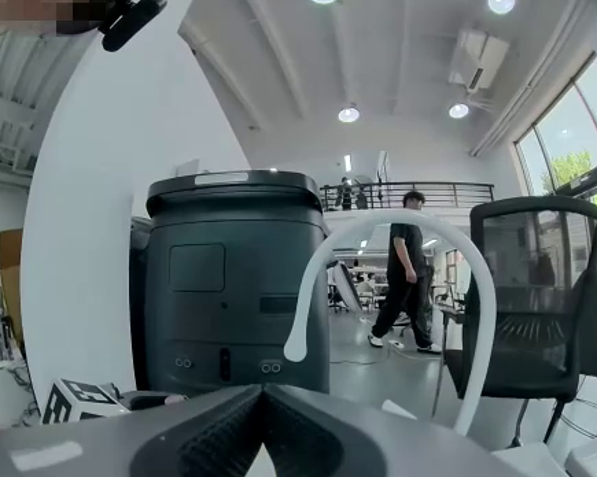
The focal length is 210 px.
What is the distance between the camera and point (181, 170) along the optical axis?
1740 millimetres

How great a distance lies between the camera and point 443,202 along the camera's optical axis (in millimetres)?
5644

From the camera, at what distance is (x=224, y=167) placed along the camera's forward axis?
2.514m

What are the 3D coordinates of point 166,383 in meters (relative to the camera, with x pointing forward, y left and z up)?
(0.401, 0.353, -0.385)

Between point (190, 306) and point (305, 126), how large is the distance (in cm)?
711.7

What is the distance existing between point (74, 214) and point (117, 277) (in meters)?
0.183

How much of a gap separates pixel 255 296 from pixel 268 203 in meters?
0.234

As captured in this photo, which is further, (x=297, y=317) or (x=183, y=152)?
(x=183, y=152)

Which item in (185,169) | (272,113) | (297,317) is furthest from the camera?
(272,113)

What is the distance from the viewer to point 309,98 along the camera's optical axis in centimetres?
566.1

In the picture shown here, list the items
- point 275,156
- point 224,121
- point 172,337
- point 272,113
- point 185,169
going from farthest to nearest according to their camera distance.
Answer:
1. point 275,156
2. point 272,113
3. point 224,121
4. point 185,169
5. point 172,337

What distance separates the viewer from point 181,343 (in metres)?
0.425

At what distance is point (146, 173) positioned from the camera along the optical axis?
4.422 feet

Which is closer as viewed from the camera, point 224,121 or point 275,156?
point 224,121

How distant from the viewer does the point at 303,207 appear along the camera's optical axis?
55.0 centimetres

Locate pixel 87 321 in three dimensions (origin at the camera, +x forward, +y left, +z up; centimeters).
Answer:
(28.8, 46.0, -16.1)

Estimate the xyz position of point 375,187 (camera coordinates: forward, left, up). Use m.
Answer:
(6.510, -2.384, 1.628)

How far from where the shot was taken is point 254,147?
6.922 meters

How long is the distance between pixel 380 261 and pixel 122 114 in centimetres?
750.5

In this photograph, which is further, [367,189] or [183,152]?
[367,189]

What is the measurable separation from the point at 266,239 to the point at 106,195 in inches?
16.53

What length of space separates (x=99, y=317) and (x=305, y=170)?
7.506 m

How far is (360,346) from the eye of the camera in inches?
87.96
